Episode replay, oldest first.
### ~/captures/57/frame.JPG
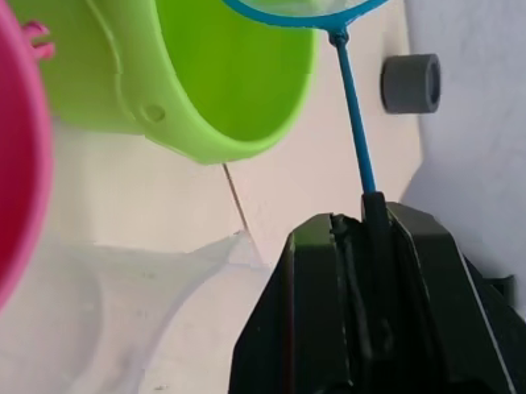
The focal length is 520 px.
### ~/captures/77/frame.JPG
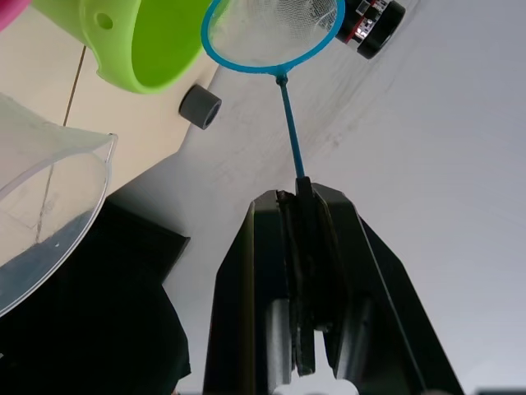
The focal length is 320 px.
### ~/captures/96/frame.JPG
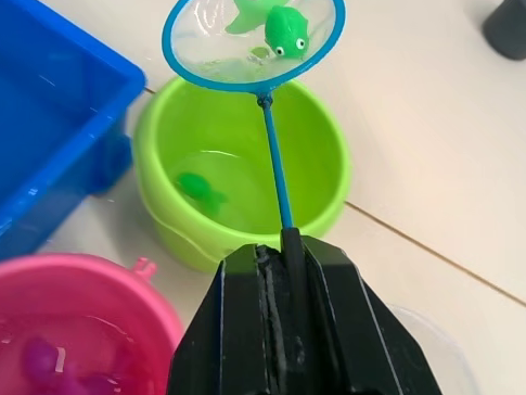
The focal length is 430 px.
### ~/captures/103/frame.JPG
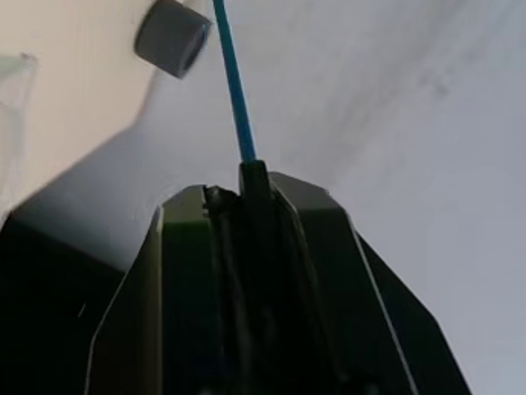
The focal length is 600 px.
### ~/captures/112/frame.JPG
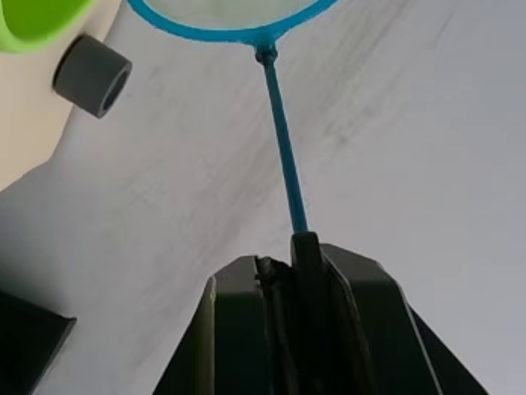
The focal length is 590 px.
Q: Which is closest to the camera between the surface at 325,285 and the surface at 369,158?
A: The surface at 325,285
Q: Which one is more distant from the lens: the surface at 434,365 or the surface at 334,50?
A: The surface at 334,50
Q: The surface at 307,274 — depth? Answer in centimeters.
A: About 8.2 cm
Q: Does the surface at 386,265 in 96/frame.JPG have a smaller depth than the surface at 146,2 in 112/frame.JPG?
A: No
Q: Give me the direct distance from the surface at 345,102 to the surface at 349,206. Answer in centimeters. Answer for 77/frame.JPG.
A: About 54.0 cm
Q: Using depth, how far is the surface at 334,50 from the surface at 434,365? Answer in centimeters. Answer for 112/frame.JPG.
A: About 57.0 cm
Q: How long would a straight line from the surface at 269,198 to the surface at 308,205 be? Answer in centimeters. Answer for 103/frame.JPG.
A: About 0.7 cm
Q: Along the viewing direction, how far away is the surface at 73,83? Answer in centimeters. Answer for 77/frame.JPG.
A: About 26.5 cm
